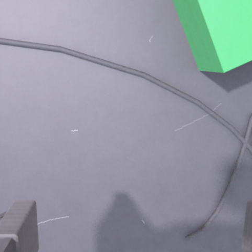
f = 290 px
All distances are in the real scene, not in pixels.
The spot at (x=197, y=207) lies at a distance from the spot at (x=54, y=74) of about 13.7 cm.
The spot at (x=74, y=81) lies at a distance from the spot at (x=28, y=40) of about 3.8 cm.
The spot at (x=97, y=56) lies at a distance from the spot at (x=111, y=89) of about 2.3 cm.
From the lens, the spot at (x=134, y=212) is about 21.0 cm away.
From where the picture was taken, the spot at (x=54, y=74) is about 18.6 cm away.
